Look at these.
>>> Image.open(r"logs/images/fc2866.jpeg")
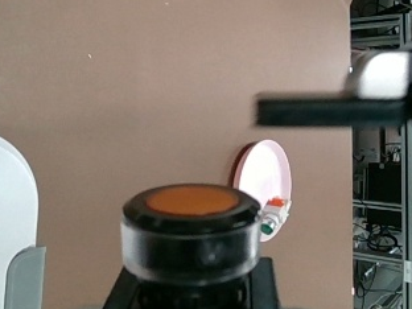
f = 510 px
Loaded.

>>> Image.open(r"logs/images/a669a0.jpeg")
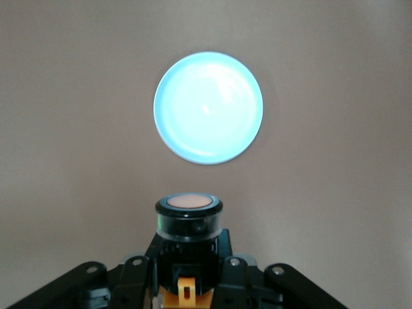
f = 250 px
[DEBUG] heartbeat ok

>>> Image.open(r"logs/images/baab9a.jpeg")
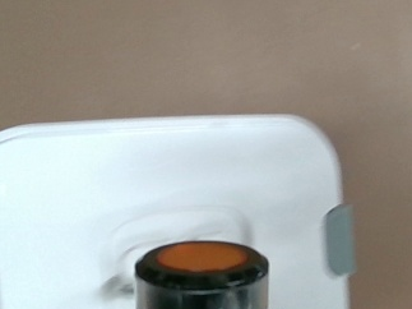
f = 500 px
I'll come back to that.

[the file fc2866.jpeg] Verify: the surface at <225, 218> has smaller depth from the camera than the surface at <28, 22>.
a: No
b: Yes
b
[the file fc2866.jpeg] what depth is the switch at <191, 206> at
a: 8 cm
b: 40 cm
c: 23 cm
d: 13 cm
d
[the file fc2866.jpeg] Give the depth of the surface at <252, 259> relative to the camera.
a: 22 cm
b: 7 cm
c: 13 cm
c
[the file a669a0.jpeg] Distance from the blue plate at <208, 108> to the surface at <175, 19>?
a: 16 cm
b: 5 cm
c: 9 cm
a
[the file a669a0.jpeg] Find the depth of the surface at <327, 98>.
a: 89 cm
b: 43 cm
b
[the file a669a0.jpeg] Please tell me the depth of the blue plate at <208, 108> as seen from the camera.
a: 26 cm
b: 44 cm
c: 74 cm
b
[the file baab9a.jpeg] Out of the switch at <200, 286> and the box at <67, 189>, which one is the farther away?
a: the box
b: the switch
a
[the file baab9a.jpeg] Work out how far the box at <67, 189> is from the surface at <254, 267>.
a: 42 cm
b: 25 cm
b
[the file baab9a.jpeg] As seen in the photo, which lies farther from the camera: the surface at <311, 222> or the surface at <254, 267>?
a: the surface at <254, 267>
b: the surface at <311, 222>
b
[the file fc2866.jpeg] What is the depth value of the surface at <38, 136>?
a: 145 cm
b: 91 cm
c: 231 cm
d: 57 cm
d
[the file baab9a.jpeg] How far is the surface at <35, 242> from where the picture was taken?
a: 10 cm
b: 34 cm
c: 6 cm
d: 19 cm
b
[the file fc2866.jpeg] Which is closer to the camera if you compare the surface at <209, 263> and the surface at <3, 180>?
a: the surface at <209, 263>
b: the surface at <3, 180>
a
